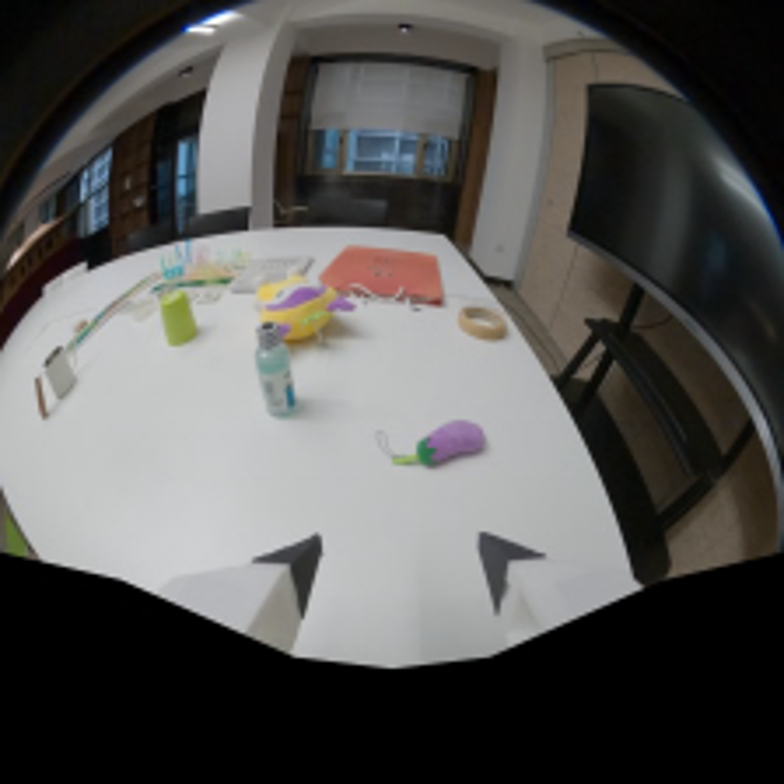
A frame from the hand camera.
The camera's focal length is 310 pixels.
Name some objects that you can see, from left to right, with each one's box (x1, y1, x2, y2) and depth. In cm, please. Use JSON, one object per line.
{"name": "green cup", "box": [161, 290, 196, 346], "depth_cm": 43.6}
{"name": "black chair", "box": [186, 206, 248, 238], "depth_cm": 137.4}
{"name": "clear plastic bottle", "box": [256, 322, 298, 416], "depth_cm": 31.2}
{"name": "yellow purple plush toy", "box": [256, 276, 354, 343], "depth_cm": 44.3}
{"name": "black chair", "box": [304, 192, 388, 228], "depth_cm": 160.6}
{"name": "red folder", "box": [322, 245, 444, 304], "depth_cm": 74.3}
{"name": "purple eggplant toy", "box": [392, 420, 486, 466], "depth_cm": 33.2}
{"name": "beige tape roll", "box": [458, 308, 508, 340], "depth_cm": 59.8}

